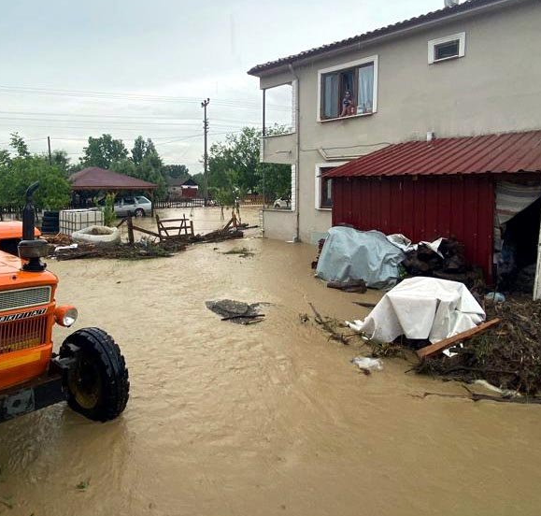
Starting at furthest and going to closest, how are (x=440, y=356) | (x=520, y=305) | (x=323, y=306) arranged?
(x=323, y=306) → (x=520, y=305) → (x=440, y=356)

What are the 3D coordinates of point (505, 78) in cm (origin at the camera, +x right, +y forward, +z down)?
(508, 1158, -388)

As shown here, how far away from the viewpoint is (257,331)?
7.28 m

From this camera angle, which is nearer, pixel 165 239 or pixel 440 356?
pixel 440 356

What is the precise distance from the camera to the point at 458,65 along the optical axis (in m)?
12.4

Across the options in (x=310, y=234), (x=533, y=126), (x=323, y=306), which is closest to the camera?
(x=323, y=306)

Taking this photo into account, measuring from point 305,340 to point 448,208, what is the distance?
5.13m

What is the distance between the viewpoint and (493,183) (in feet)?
31.7

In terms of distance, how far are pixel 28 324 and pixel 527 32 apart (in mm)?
11585

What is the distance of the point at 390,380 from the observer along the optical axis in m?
5.57

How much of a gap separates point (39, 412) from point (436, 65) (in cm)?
1186

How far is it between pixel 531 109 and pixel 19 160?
837 inches

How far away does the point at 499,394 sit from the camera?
5.26m

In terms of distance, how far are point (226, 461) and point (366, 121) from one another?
476 inches

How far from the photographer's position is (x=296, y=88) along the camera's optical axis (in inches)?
646

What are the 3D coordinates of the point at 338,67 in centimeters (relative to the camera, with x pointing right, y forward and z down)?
(194, 1511, -545)

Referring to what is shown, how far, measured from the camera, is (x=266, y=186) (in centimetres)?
3506

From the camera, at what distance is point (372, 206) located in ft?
39.9

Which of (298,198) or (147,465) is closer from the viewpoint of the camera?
(147,465)

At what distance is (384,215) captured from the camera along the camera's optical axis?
11.9m

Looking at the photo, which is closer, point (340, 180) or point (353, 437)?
point (353, 437)

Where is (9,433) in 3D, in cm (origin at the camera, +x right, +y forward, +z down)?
(-221, 424, 148)

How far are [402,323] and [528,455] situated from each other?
2431mm
